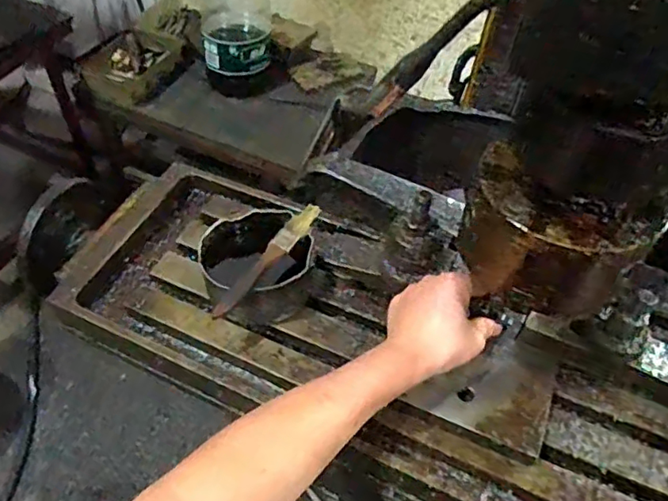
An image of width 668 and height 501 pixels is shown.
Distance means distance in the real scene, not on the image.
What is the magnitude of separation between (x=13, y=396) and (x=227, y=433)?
1.19 m

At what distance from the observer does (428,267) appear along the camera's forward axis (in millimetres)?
512

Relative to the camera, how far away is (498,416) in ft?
1.59

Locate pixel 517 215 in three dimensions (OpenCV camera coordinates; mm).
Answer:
(116, -22, 386)

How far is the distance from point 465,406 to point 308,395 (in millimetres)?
162

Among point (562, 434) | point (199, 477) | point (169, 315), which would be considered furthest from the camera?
point (169, 315)

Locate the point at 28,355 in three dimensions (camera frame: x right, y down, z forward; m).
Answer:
(-0.804, 0.276, 1.398)

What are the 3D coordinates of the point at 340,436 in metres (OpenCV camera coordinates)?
(0.003, 0.129, 0.392)

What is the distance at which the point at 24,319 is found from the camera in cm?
145.9

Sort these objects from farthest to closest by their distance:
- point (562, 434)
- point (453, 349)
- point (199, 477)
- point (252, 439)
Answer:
point (562, 434) > point (453, 349) > point (252, 439) > point (199, 477)

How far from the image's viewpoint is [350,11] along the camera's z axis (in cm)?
172.5

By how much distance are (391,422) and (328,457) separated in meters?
0.12

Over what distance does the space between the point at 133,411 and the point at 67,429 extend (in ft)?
0.55

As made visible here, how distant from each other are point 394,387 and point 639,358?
0.724 feet

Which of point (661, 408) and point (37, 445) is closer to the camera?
point (661, 408)

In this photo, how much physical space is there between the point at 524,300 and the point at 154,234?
0.42 metres

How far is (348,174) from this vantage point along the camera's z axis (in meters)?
0.67

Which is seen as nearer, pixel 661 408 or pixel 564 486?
pixel 564 486

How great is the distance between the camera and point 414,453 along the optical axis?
496 mm

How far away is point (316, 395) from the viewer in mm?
393

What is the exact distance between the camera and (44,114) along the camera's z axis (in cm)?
231.4

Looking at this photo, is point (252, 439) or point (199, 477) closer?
point (199, 477)

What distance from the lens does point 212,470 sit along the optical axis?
12.82 inches
